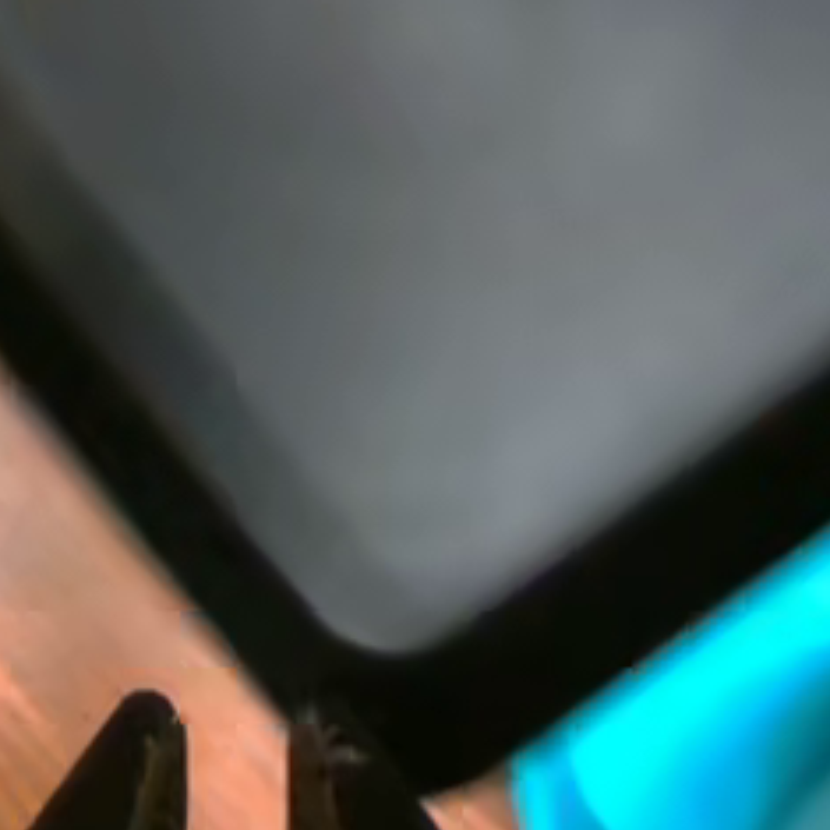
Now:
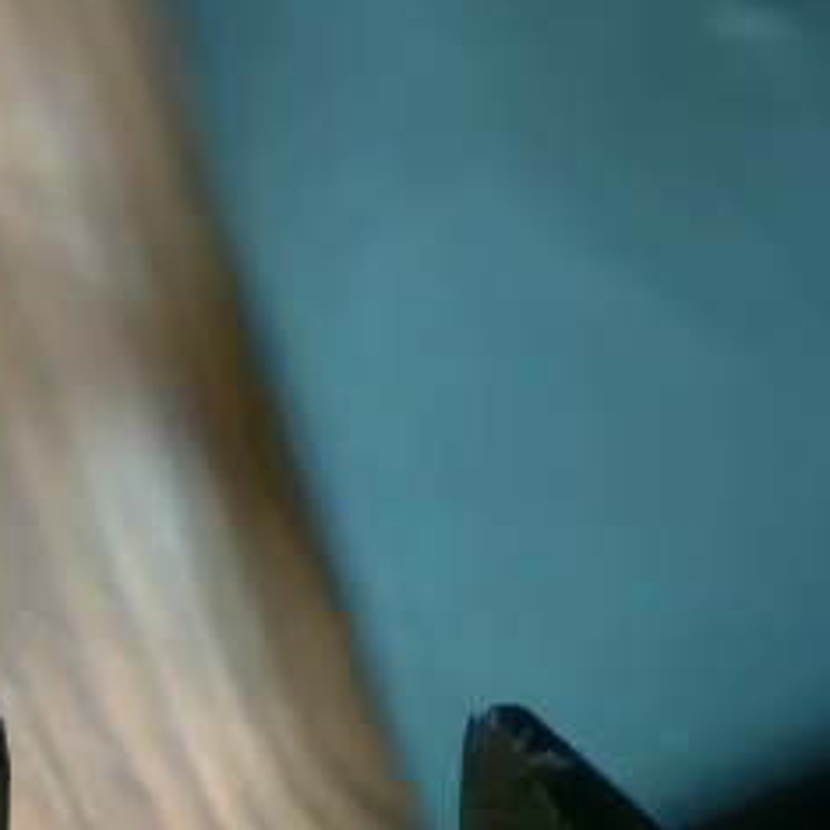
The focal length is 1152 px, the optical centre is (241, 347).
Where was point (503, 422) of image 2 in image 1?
[428, 143]
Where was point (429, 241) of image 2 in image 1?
[326, 24]
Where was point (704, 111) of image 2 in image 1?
out of view
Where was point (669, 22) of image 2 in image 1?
out of view
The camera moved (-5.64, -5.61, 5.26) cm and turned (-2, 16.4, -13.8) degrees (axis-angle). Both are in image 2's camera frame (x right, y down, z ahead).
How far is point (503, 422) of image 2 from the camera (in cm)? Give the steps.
Same point in image 1: (428, 143)
Lens distortion: small
With the camera's turn undone = (428, 143) rotated by (2, -16.4, 13.8) degrees = (147, 115)
Shift in x = 147 - 503 = -356 px
Pixels from centre = 147 - 241 = -94 px
Depth = (focal length × move right - pixels from centre × move ahead) / shift = (1152 × (-5.64) - (-94) × 5.26) / (-356) = (-6497.28 - (-494.44)) / (-356) = -6002.84 / (-356) = 16.9 cm
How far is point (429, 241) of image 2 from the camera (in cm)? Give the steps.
Same point in image 1: (326, 24)
Lens distortion: small
With the camera's turn undone = (326, 24) rotated by (2, -16.4, 13.8) degrees = (77, -33)
Shift in x = 77 - 429 = -352 px
Pixels from centre = 77 - 241 = -164 px
Depth = (focal length × move right - pixels from centre × move ahead) / shift = (1152 × (-5.64) - (-164) × 5.26) / (-352) = (-6497.28 - (-862.64)) / (-352) = -5634.64 / (-352) = 16.0 cm
